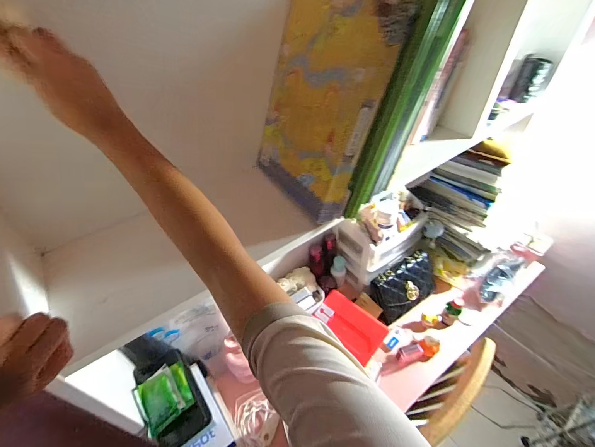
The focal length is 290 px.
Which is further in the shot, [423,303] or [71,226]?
[423,303]

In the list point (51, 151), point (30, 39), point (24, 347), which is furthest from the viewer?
point (51, 151)

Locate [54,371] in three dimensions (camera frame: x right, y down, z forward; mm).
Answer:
(-239, 146, 282)

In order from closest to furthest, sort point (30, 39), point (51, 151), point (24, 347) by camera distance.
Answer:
point (24, 347) → point (30, 39) → point (51, 151)

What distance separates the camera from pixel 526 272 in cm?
97.0

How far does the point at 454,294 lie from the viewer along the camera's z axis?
0.902 meters

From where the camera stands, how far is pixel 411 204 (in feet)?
2.780

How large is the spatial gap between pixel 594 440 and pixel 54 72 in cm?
166.3

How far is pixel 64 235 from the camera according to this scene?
42.6cm

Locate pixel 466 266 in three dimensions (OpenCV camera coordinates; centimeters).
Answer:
(54.1, 13.6, 93.5)

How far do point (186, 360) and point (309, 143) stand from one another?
0.559 m

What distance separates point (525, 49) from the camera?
0.716 m

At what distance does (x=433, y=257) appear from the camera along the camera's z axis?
897mm

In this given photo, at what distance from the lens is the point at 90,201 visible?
0.445 metres

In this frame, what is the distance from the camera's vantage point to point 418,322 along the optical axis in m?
0.874

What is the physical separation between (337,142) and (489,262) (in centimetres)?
75.4

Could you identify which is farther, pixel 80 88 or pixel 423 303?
pixel 423 303

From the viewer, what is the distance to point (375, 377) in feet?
2.459

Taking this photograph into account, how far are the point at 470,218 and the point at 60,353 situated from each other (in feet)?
3.082

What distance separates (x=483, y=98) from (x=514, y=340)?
119.9cm

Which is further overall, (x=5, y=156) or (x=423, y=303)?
(x=423, y=303)

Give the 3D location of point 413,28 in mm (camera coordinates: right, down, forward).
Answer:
(134, -223, 338)

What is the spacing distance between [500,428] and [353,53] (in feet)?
5.369
